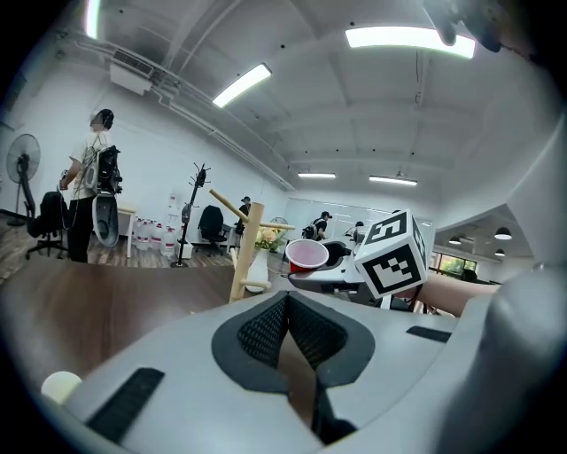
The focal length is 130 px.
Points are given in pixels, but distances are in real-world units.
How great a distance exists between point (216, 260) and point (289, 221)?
10.773 ft

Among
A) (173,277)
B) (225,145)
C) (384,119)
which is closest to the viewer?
(173,277)

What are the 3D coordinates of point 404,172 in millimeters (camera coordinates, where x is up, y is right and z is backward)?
(1635, 3772, -3194)

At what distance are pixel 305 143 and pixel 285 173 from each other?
1.61m

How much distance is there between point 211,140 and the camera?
2754mm

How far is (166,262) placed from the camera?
1720 millimetres

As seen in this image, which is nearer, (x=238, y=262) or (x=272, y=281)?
(x=238, y=262)

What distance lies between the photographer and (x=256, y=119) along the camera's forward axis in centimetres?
296.7

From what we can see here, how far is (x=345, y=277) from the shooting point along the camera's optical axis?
15.3 cm

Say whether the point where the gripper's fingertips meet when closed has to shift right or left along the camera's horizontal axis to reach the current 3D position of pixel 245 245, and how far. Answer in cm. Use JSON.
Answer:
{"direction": "left", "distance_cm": 6.2}

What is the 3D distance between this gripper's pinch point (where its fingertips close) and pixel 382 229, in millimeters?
123

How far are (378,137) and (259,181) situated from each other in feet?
12.12

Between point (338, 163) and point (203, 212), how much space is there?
4.33 metres

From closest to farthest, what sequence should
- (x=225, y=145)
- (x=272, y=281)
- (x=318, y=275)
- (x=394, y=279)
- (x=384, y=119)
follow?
(x=394, y=279) → (x=318, y=275) → (x=272, y=281) → (x=384, y=119) → (x=225, y=145)

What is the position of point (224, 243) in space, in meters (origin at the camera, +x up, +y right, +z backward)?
(-0.519, -1.633, -3.482)

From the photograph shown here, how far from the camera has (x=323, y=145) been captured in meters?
3.56

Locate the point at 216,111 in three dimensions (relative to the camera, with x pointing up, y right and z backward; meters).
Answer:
(2.684, -1.593, -2.401)

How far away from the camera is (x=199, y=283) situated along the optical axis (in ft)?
1.52

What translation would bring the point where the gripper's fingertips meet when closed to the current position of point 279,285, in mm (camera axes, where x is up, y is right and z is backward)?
(-269, -31, -554)

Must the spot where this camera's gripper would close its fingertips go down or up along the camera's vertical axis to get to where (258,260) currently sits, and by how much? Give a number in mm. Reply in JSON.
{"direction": "down", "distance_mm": 99}

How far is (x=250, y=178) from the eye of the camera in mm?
4021

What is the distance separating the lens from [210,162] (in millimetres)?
2886

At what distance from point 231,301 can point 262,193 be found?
4572 mm

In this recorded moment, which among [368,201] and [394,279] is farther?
[368,201]

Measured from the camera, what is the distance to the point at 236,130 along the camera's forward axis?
304.8 centimetres

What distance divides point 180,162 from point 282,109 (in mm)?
2597
